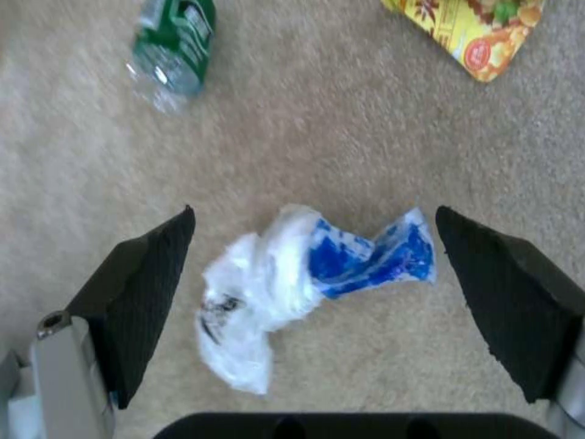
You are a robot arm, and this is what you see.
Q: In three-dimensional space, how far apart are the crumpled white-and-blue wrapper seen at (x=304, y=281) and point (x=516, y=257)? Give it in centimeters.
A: 14.8 cm.
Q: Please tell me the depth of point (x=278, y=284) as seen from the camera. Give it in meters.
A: 0.223 m.
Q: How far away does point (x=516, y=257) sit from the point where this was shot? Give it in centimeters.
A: 8.5 cm.
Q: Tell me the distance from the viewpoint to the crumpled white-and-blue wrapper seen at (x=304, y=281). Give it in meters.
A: 0.219 m.
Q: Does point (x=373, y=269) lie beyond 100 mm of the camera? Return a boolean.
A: True
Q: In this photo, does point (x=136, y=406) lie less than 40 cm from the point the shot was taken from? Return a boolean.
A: True
